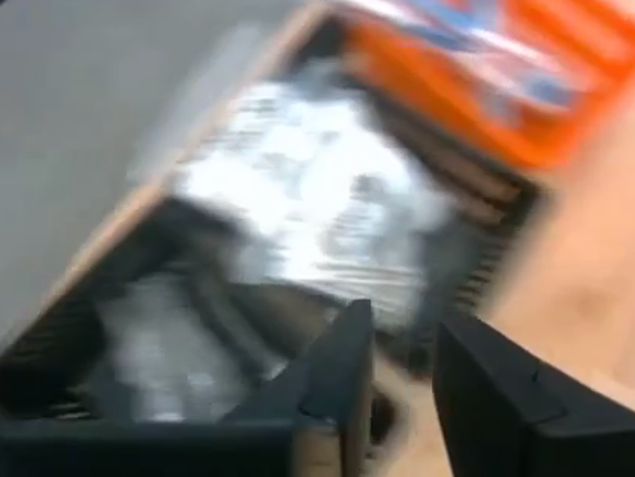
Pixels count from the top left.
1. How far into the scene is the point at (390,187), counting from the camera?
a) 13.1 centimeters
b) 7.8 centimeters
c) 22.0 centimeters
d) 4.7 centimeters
c
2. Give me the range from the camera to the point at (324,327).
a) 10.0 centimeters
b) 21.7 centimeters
b
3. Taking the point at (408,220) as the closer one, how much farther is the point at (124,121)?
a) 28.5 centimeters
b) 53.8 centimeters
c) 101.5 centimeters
c
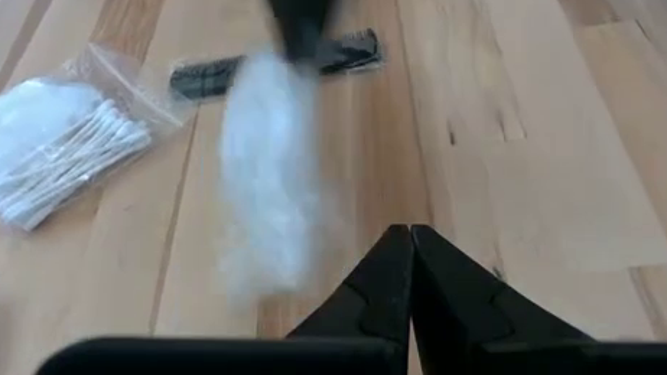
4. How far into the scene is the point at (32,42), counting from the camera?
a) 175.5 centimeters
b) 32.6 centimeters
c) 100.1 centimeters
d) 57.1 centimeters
b
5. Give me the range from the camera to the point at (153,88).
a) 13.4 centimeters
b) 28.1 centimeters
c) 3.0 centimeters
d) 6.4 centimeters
b
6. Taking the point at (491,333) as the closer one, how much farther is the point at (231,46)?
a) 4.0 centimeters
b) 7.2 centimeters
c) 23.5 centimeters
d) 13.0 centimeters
c
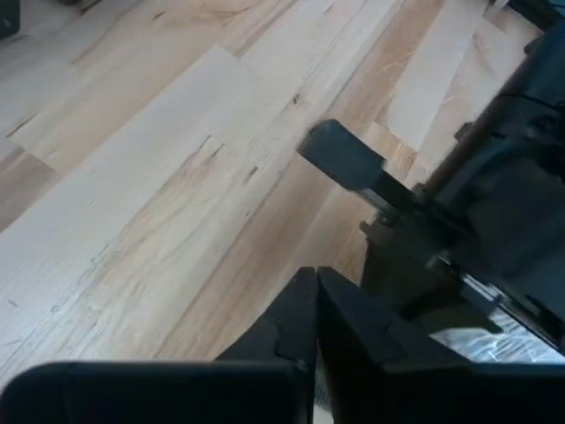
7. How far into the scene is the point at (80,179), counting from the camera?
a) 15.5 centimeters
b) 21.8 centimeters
b
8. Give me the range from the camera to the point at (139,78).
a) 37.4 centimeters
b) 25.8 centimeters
b
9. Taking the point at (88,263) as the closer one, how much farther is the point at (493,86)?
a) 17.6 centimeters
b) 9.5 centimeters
a
